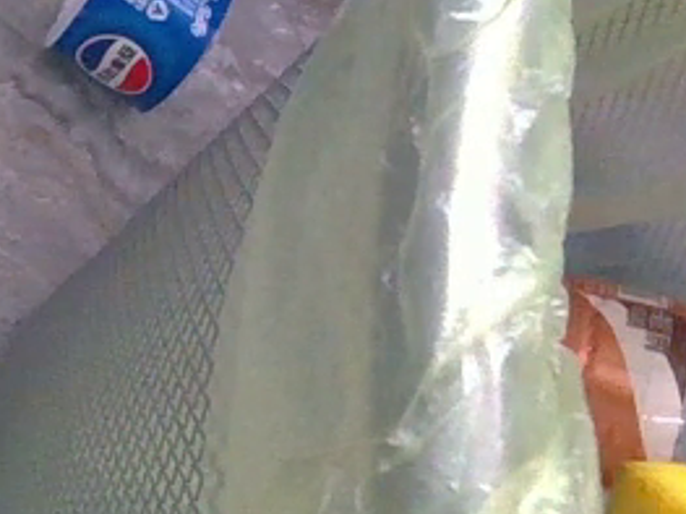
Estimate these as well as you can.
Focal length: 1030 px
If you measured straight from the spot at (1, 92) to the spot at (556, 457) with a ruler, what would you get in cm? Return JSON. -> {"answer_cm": 31.2}
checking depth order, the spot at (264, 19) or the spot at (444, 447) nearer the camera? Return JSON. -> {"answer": "spot at (444, 447)"}
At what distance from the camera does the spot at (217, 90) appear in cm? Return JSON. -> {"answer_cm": 39.2}
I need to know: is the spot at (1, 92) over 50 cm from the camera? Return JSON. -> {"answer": false}
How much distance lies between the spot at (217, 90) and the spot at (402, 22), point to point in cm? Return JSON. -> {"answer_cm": 32.3}
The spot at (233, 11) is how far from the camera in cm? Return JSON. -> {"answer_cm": 40.4}
